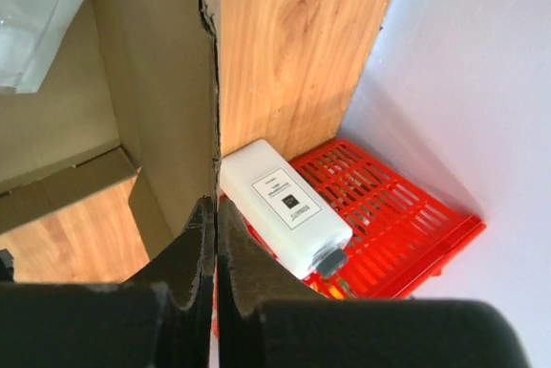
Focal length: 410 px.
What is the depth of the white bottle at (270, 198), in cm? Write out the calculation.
True span ~ 17.8 cm
Edges: (229, 155), (338, 269)
Span in the image = sqrt((338 - 229)**2 + (269 - 155)**2) = 158 px
Distance from the camera = focal length * true span / span in the image = 410 * 17.8 / 158 = 46.2 cm
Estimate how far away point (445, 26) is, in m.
0.476
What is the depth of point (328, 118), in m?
0.607
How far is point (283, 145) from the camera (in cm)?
58.2
